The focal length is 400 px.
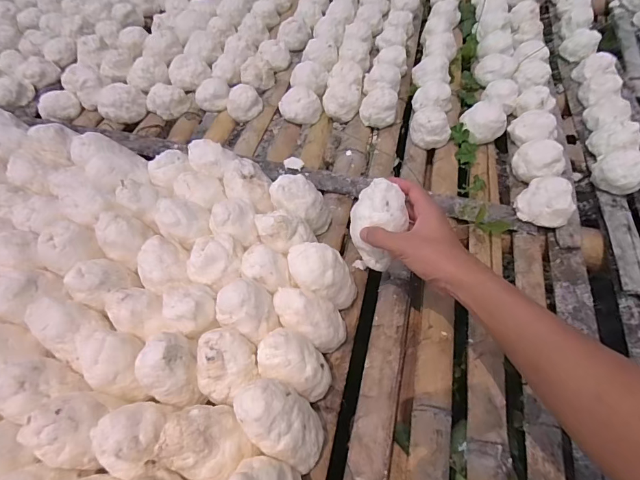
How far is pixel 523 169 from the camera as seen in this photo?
2.082 ft

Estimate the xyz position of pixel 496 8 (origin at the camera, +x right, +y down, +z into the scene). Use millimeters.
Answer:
(399, -523, 898)

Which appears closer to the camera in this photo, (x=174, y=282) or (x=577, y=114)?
(x=174, y=282)

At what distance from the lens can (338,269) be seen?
496mm

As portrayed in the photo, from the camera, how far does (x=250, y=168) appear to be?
565mm

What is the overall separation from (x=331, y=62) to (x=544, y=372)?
0.710m

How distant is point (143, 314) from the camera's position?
0.469 metres

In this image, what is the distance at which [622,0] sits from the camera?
0.948m

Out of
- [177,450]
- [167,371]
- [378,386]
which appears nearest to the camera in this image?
[177,450]

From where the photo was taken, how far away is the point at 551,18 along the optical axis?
94.9cm

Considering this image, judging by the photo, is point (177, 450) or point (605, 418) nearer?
point (605, 418)

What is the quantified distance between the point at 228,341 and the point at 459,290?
0.800 ft

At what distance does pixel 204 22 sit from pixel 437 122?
605 mm

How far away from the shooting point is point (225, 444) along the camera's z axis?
1.215 ft

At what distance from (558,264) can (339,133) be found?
0.421m

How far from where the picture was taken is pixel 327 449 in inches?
17.33

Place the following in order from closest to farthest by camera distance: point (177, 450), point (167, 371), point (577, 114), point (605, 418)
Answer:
point (605, 418)
point (177, 450)
point (167, 371)
point (577, 114)

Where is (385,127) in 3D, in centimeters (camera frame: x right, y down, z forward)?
(12.3, -21.2, 74.7)

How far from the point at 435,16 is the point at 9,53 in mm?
959

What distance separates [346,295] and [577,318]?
296mm

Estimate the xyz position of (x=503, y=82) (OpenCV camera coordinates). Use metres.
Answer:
(0.338, -0.289, 0.730)

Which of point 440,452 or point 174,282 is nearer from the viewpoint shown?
point 440,452

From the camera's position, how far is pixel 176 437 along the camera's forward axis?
0.353 meters
